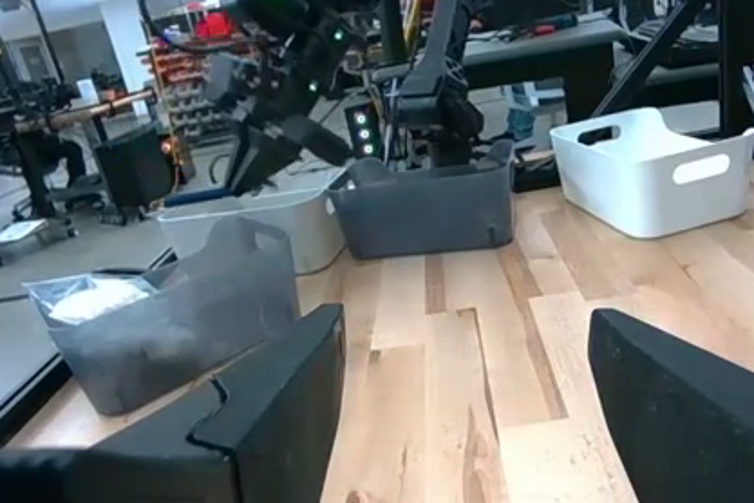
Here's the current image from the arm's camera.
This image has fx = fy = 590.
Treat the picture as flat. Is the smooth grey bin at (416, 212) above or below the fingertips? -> above
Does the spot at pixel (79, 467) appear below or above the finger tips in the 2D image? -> below
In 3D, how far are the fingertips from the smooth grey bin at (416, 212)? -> 40.5 cm
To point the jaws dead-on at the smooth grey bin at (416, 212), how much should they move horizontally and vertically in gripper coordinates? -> left 1.1 cm, then down 10.7 cm
